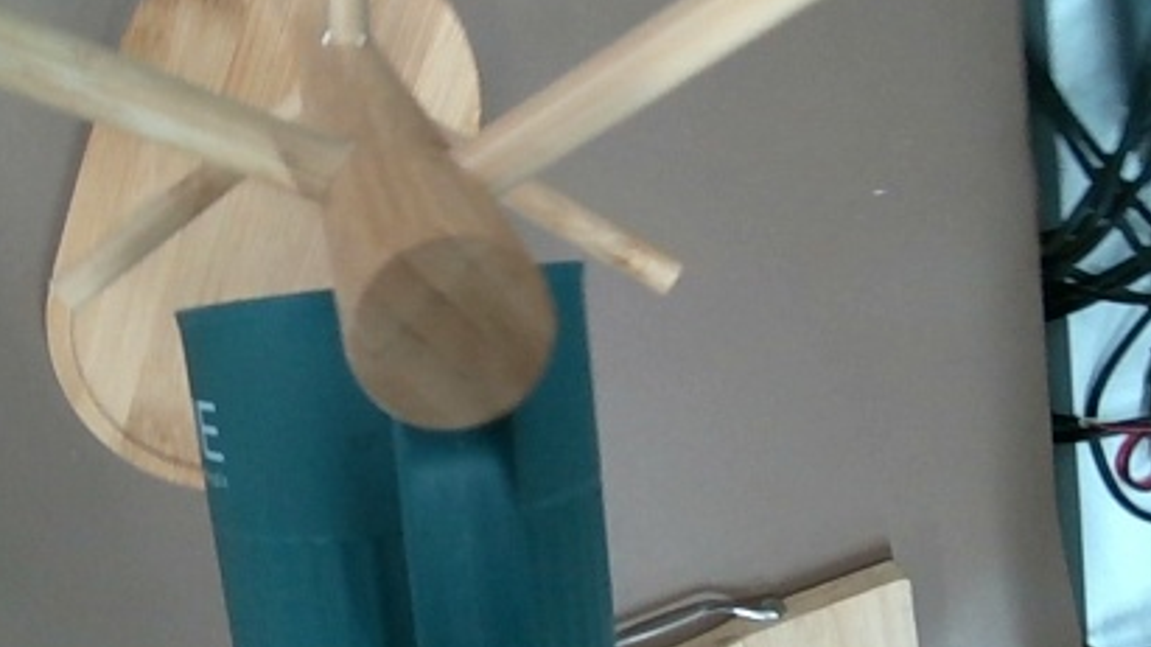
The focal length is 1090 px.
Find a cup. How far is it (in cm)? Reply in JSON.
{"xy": [418, 600], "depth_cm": 15.6}
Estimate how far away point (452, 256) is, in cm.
11.9
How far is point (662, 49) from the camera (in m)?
0.14
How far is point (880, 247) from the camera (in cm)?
45.4
